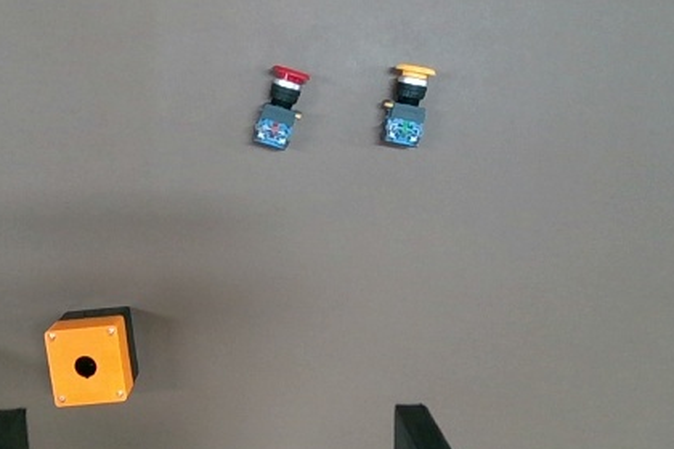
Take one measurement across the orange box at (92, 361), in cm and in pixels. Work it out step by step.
True size ~ 8.9 cm
Edge pixels: (87, 311), (96, 402)
Size in pixels = sqrt((96 - 87)**2 + (402 - 311)**2) = 91 px
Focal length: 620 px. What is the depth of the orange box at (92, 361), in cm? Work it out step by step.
Distance from the camera = focal length * true size / size in pixels = 620 * 8.9 / 91 = 60.6 cm
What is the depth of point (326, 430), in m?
0.67
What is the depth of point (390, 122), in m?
0.60
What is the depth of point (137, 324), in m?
0.66
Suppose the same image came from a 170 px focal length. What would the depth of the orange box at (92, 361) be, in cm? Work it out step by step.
Distance from the camera = focal length * true size / size in pixels = 170 * 8.9 / 91 = 16.6 cm
